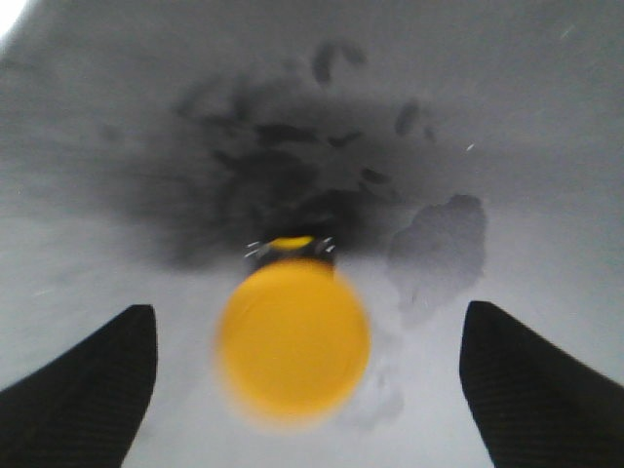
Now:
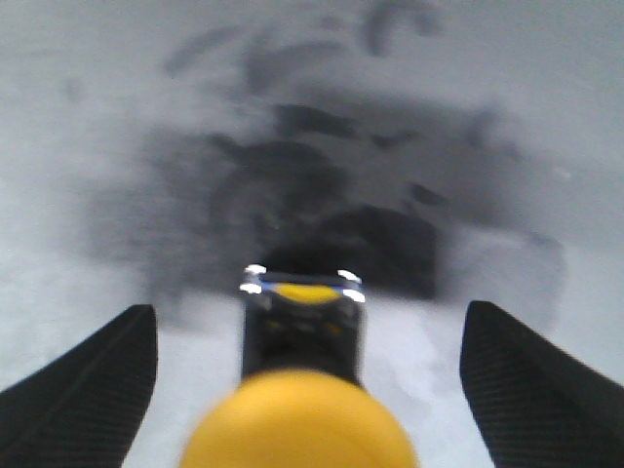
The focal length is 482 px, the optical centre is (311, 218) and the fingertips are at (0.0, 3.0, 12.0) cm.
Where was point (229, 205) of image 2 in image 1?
[232, 202]
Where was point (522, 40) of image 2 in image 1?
[423, 58]
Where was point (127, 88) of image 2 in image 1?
[149, 128]
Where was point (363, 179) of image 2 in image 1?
[326, 171]
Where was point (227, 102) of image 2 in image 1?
[221, 129]
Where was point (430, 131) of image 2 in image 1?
[369, 130]
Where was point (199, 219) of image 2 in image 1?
[211, 216]
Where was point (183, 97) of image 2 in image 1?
[190, 130]
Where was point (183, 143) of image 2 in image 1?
[194, 162]
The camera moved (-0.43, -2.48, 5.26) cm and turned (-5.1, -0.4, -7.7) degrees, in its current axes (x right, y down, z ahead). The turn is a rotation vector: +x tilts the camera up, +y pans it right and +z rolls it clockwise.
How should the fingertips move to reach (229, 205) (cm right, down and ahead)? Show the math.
Same point in image 1: (232, 202)
Lens distortion: small
With the camera's turn undone = (232, 202) rotated by (5.1, 0.4, 7.7) degrees = (241, 149)
Parallax in y = 149 - 205 = -56 px
Pixels from centre = 149 - 218 = -69 px
Depth = (focal length * move down - pixels from centre * move ahead) / parallax = (482 * (-2.48) - (-69) * 5.26) / (-56) = (-1195.36 - (-362.94)) / (-56) = -832.42 / (-56) = 14.9 cm
Right of the camera = (x - centre x) * depth / focal length = (229 - 311) * 14.9 / 482 = -2.5 cm
Down from the camera = (y - centre y) * depth / focal length = (205 - 218) * 14.9 / 482 = -0.4 cm
From the fingertips = (right, down, depth) - fingertips = (-2.5, -0.4, 14.9) - (0.0, 3.0, 12.0) = (-2.5, -3.4, 2.9) cm
Between the fingers? no
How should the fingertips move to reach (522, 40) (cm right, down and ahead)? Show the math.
Same point in image 1: (423, 58)
Lens distortion: small
With the camera's turn undone = (423, 58) rotated by (5.1, 0.4, 7.7) degrees = (454, 26)
Parallax in x = 454 - 522 = -68 px
Pixels from centre = 454 - 311 = 143 px
Depth = (focal length * move right - pixels from centre * move ahead) / parallax = (482 * (-0.43) - 143 * 5.26) / (-68) = (-207.26 - 752.18) / (-68) = -959.44 / (-68) = 14.1 cm
Right of the camera = (x - centre x) * depth / focal length = (522 - 311) * 14.1 / 482 = 6.2 cm
Down from the camera = (y - centre y) * depth / focal length = (40 - 218) * 14.1 / 482 = -5.2 cm
From the fingertips = (right, down, depth) - fingertips = (6.2, -5.2, 14.1) - (0.0, 3.0, 12.0) = (6.2, -8.2, 2.1) cm
Between the fingers? no
